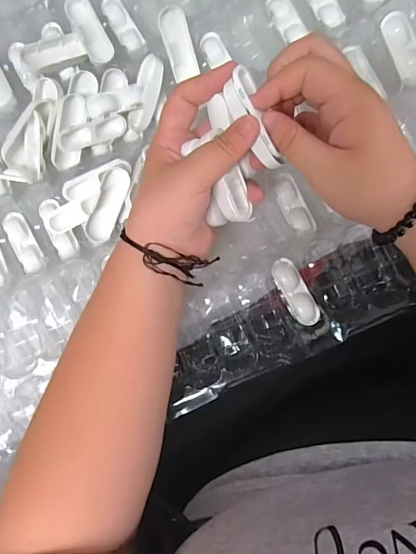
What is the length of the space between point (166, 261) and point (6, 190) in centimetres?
18.8

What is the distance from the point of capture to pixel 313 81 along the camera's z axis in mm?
240

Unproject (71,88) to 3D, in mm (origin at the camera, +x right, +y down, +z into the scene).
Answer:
(-119, -165, 346)

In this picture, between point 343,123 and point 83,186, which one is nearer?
point 343,123

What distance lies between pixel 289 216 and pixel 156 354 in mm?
165

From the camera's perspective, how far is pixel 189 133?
29.1 centimetres

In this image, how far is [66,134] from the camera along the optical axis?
335 mm

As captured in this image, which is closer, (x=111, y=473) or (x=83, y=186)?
(x=111, y=473)

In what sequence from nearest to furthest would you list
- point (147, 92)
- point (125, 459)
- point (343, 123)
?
point (343, 123), point (125, 459), point (147, 92)

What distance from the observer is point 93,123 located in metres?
0.342

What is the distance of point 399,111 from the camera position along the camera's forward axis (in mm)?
341

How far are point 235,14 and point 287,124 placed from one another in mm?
181

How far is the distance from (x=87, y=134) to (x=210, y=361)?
227 millimetres

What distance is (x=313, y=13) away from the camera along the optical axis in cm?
34.7

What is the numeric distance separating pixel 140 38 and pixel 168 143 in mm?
158

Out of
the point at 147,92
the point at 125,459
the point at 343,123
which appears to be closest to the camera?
the point at 343,123

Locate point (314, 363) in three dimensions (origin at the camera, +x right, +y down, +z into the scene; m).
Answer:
(0.096, 0.078, 0.370)

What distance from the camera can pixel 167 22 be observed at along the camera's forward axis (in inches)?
13.22

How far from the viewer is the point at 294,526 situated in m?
0.219

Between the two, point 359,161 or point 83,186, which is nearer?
point 359,161

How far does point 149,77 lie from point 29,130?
4.52 inches

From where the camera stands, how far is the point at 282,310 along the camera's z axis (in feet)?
1.189

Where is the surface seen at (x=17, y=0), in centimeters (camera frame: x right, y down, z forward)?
(-19.2, -27.8, 39.3)
